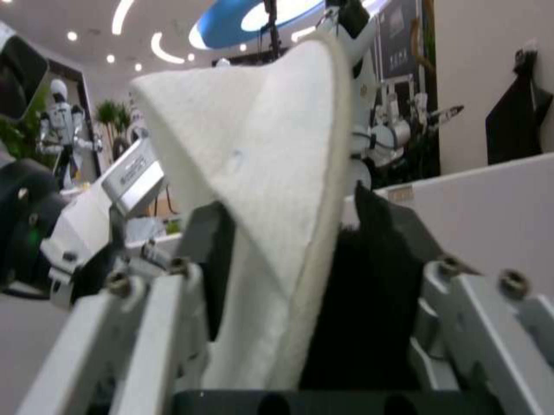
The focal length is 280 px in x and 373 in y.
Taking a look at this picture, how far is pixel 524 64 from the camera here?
42.43 inches

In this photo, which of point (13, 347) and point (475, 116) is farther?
point (475, 116)

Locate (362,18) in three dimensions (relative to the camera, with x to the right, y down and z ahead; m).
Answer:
(0.268, -0.453, 0.884)

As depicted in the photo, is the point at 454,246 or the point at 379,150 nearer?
the point at 454,246

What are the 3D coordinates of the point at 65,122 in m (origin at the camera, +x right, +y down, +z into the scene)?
(-2.021, -0.621, 2.660)

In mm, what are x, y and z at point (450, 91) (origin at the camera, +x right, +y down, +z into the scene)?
(958, -486, 1538)

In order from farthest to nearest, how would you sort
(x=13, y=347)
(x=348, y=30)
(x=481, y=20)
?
(x=481, y=20)
(x=348, y=30)
(x=13, y=347)

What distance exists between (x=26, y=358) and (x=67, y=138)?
2808mm

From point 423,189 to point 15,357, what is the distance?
28.00 inches

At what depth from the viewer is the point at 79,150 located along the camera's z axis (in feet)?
9.087

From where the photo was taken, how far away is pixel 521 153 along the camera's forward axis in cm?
112.9

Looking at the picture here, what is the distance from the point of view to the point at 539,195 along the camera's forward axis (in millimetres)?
496

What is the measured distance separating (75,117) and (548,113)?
3464 mm

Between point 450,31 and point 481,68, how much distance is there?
263 mm

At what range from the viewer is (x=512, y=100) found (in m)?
1.135

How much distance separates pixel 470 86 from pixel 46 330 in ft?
5.759

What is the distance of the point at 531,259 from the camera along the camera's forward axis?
51.0 centimetres

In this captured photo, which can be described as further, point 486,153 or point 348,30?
point 486,153

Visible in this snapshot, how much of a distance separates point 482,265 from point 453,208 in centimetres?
10.1

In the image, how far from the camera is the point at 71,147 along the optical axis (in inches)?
105.35

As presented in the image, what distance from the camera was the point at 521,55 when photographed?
42.87 inches

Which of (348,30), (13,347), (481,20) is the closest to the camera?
(13,347)

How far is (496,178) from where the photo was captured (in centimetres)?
48.8
